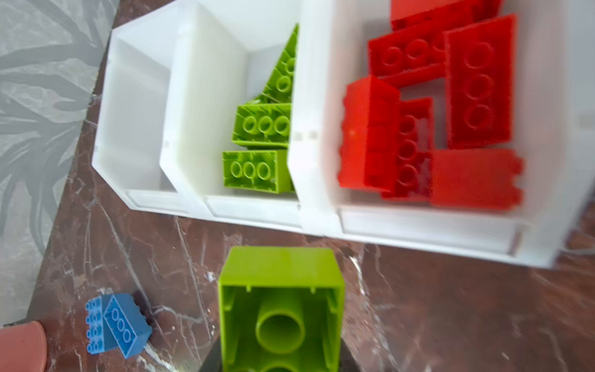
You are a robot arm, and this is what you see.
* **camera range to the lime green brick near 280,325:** 7.2 centimeters
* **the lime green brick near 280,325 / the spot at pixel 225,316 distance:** 1.5 centimeters
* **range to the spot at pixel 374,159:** 16.9 centimeters
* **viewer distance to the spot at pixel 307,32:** 17.0 centimeters
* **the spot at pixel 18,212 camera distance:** 45.8 centimeters
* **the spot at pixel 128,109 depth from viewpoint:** 29.0 centimeters
